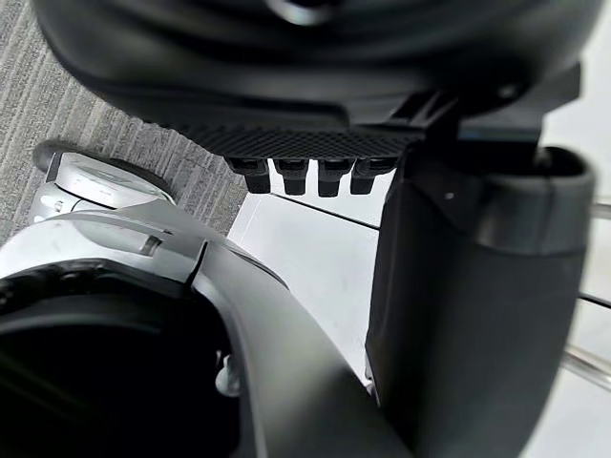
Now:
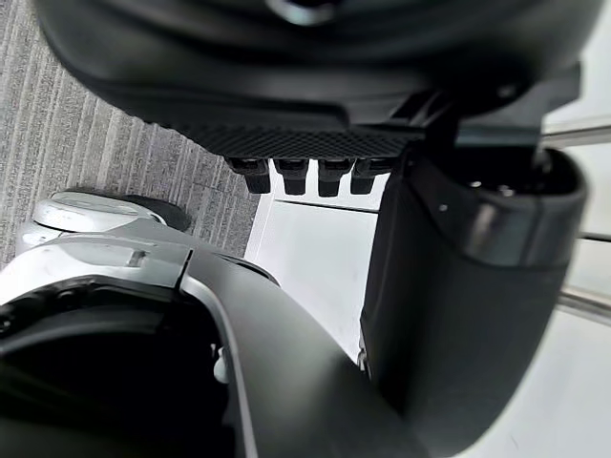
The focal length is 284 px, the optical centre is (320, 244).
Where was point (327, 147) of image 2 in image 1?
on the gripper
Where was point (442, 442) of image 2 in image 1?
out of view
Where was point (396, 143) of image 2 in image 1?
on the gripper
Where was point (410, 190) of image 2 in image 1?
on the gripper
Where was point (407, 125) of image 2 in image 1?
on the gripper
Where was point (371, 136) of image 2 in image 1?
on the gripper
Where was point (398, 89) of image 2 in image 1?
on the gripper
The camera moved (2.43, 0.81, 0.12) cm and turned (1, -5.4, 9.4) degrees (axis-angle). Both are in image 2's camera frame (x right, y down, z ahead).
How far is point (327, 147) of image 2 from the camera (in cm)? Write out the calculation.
Same point in image 1: it moves with the camera, so can't triangulate
Depth by eye: about 7.3 cm
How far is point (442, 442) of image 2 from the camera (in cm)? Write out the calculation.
Same point in image 1: out of view, so can't triangulate
Depth by eye: about 7.1 cm
